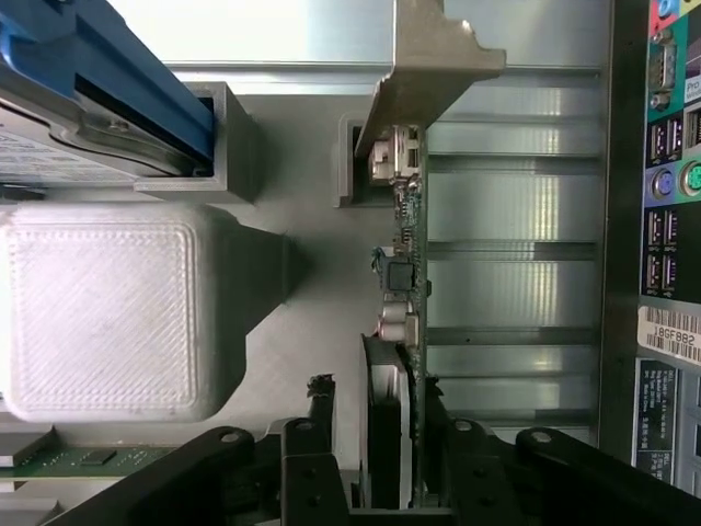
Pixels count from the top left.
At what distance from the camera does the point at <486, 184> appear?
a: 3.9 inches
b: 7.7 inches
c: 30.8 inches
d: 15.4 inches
b
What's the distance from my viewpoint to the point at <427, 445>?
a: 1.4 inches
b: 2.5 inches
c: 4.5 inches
c
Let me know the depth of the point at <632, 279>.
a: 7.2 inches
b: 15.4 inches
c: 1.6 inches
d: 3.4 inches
a
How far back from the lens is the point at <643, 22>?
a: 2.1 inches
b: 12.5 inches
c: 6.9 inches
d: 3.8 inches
c
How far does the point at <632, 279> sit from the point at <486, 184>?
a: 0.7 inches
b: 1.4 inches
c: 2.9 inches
c
